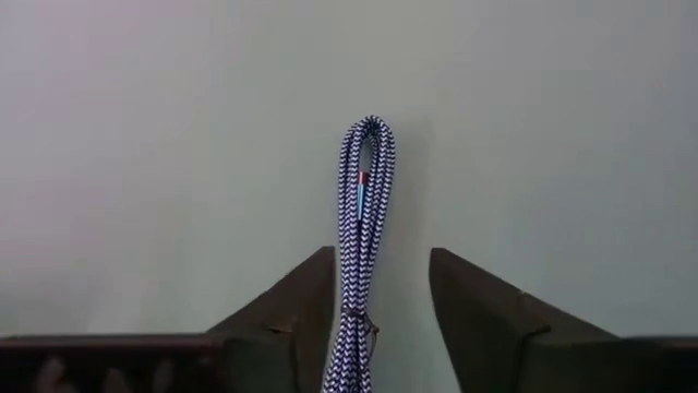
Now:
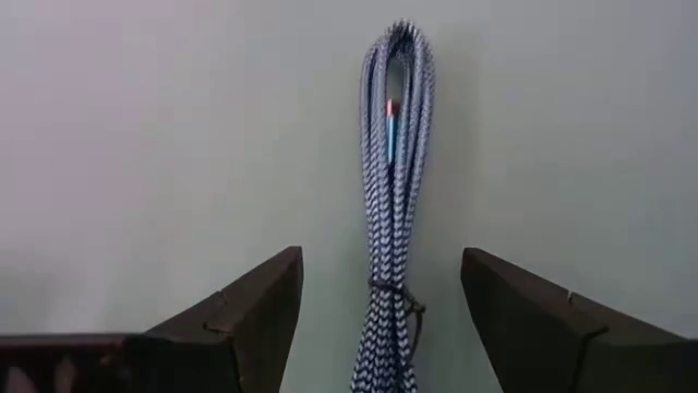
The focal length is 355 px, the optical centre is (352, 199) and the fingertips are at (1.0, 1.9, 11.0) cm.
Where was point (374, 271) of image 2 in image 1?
[344, 298]
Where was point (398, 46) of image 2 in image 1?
[369, 131]
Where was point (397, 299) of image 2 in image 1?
[360, 322]
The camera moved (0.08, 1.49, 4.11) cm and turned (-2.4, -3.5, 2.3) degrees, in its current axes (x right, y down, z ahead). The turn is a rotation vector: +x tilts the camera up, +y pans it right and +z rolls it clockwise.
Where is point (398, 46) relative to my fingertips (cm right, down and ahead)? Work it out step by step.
In image 1: (369, 131)
Lens distortion: small
Without the rotation = (369, 131) rotated by (2.4, 3.5, -2.3) degrees = (388, 114)
Shift in y = 114 - 46 = 68 px
Pixels from centre = 114 - 199 = -85 px
Depth = (focal length * move down - pixels from centre * move ahead) / shift = (355 * 1.49 - (-85) * 4.11) / 68 = (528.95 - (-349.35)) / 68 = 878.3 / 68 = 12.9 cm
Right of the camera = (x - centre x) * depth / focal length = (398 - 352) * 12.9 / 355 = 1.7 cm
Down from the camera = (y - centre y) * depth / focal length = (46 - 199) * 12.9 / 355 = -5.6 cm
From the fingertips = (right, down, depth) - fingertips = (1.7, -5.6, 12.9) - (1.0, 1.9, 11.0) = (0.7, -7.5, 1.9) cm
Would closing now pinch that exact spot? no
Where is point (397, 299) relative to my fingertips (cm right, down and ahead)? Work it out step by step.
In image 1: (360, 322)
Lens distortion: small
Without the rotation = (360, 322) rotated by (2.4, 3.5, -2.3) degrees = (386, 305)
Shift in x = 386 - 397 = -11 px
Pixels from centre = 386 - 352 = 34 px
Depth = (focal length * move right - pixels from centre * move ahead) / shift = (355 * 0.08 - 34 * 4.11) / (-11) = (28.4 - 139.74) / (-11) = -111.34 / (-11) = 10.1 cm
Right of the camera = (x - centre x) * depth / focal length = (397 - 352) * 10.1 / 355 = 1.3 cm
Down from the camera = (y - centre y) * depth / focal length = (299 - 199) * 10.1 / 355 = 2.8 cm
From the fingertips = (right, down, depth) - fingertips = (1.3, 2.8, 10.1) - (1.0, 1.9, 11.0) = (0.3, 0.9, -0.9) cm
Would closing now pinch that exact spot? yes
